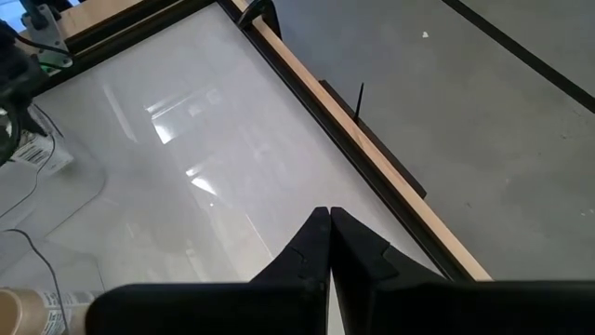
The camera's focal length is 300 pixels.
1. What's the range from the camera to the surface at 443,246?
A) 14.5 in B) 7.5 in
A
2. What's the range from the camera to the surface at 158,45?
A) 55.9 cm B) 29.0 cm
A
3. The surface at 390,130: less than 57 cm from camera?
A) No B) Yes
A
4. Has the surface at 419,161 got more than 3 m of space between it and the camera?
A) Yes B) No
B
